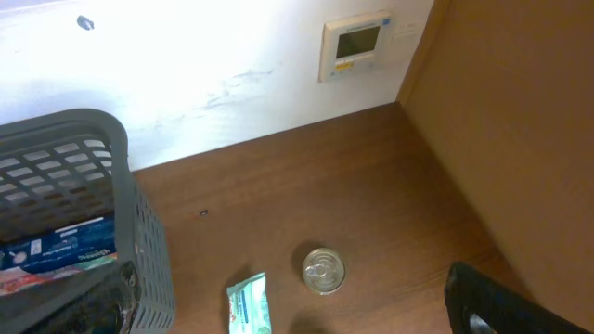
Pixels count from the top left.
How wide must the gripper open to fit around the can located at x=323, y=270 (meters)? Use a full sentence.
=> Edge to edge, the can located at x=323, y=270 spans 0.074 m.
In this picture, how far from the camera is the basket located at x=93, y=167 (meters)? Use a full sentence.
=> As far as I can tell, the basket located at x=93, y=167 is 0.440 m from the camera.
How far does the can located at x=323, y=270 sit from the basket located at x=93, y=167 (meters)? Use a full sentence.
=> The vector from the basket located at x=93, y=167 to the can located at x=323, y=270 has a length of 0.399 m.
